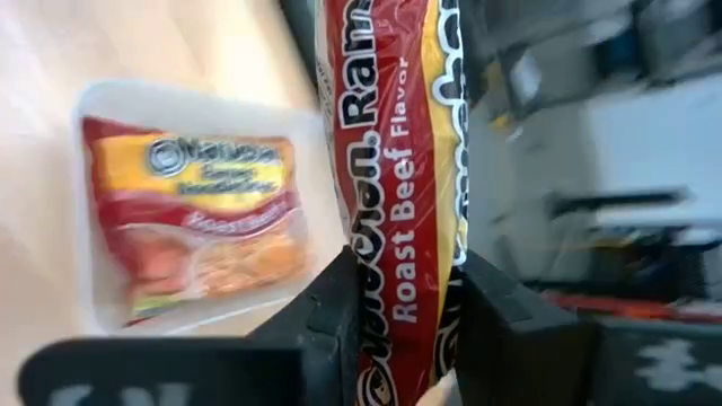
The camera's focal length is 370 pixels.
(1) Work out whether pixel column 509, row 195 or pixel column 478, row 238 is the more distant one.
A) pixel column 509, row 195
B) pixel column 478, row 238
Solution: A
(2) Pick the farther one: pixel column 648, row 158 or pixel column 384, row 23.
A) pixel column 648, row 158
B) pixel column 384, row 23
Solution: A
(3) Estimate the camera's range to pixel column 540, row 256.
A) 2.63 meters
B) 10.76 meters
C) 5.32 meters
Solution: A
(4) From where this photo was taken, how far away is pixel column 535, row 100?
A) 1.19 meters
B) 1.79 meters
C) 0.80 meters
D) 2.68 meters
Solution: D
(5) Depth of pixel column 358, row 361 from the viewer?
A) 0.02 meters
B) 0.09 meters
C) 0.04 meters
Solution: B
